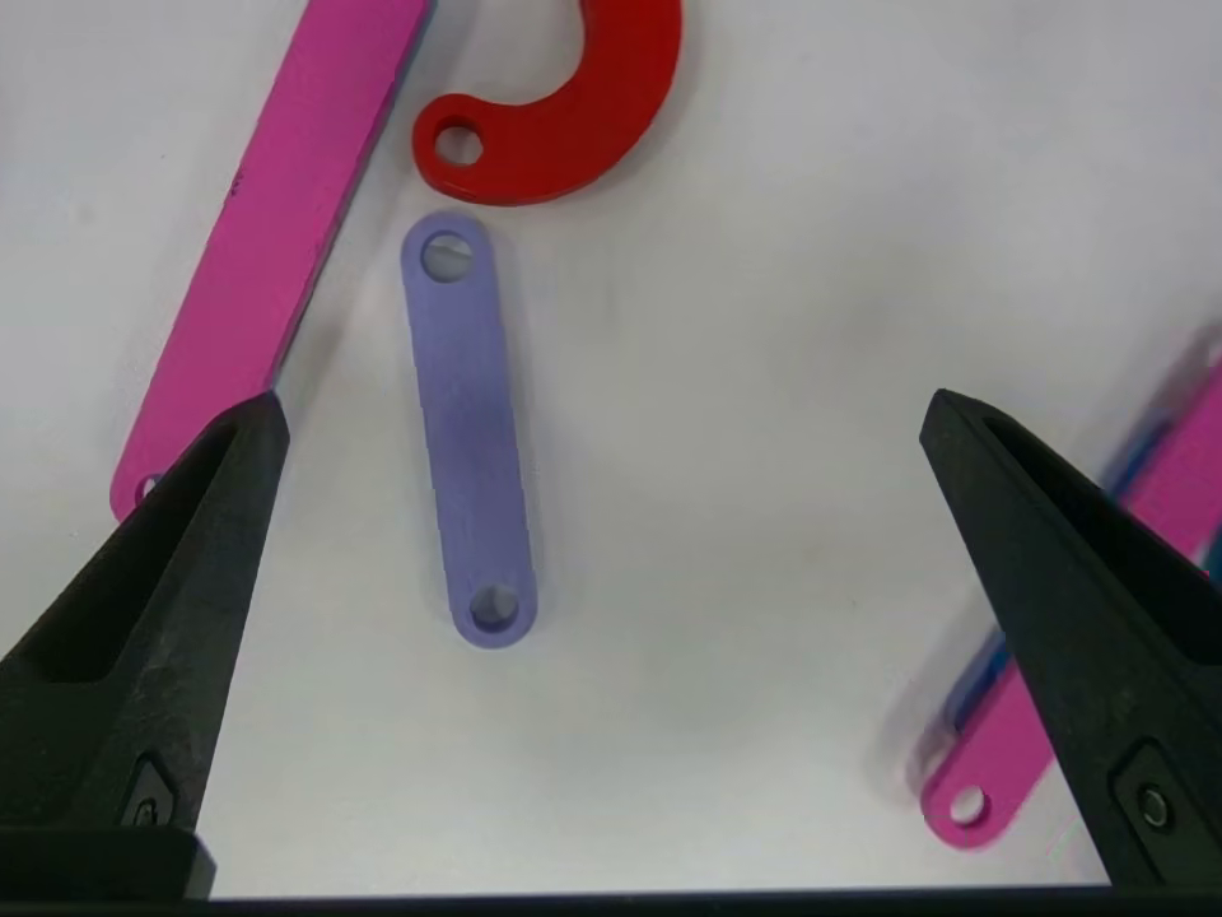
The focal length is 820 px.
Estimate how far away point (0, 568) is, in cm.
16.5
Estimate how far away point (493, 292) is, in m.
0.165
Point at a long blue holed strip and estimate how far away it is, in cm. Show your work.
Location: (452, 301)
Edges: (441, 212), (499, 646)
Size in the image = √((499 − 441)² + (646 − 212)²) = 438 px
Physical size ≈ 8.8 cm
Depth = focal length × physical size / size in the image = 820 × 8.8 / 438 = 16.5 cm
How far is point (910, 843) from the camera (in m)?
0.188
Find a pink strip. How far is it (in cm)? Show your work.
Location: (288, 240)
Edges: (211, 233), (316, 277)
Size in the image = √((316 − 211)² + (277 − 233)²) = 114 px
Physical size ≈ 2.1 cm
Depth = focal length × physical size / size in the image = 820 × 2.1 / 114 = 15.1 cm
